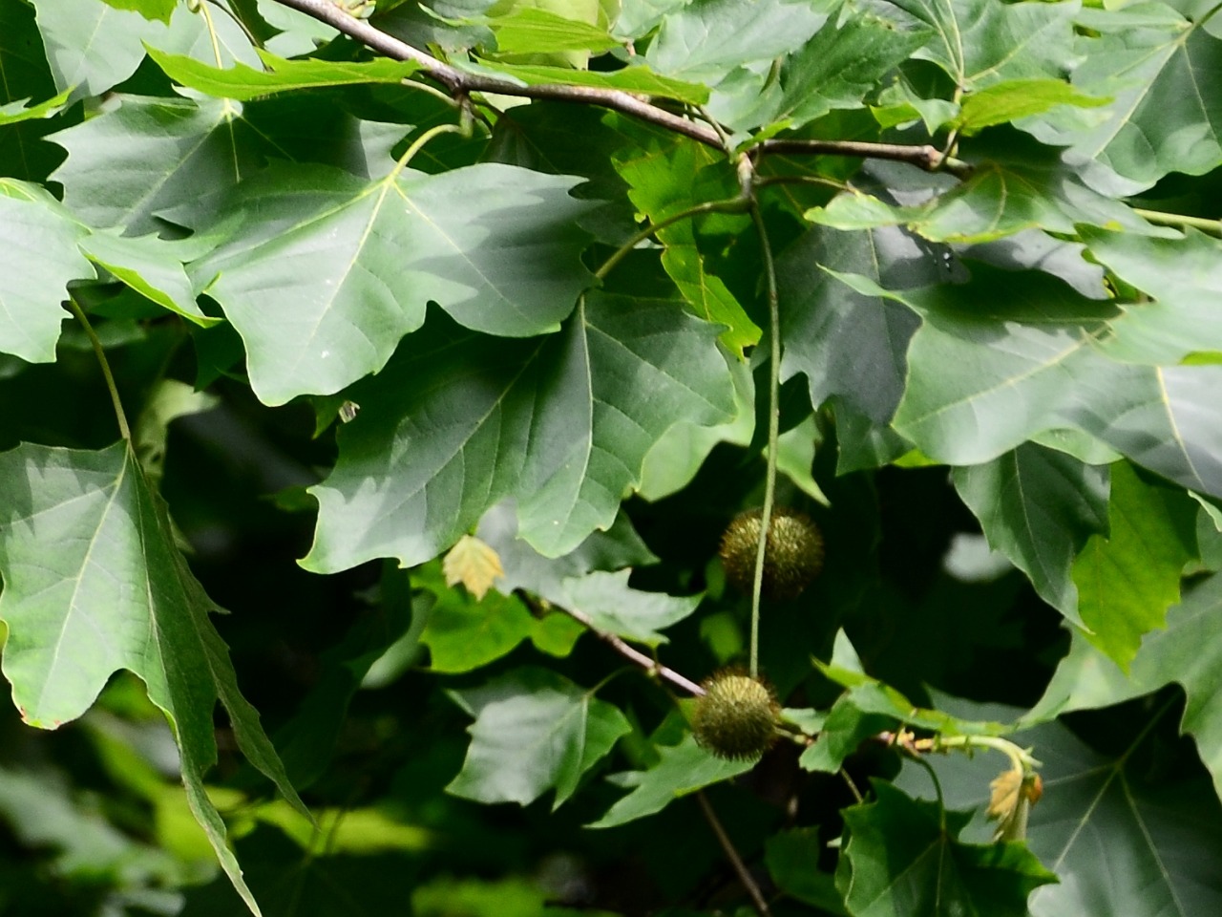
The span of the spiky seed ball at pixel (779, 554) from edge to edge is 1.1 inches.
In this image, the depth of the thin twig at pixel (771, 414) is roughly 18.9 inches.
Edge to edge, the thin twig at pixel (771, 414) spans 0.1 inches.
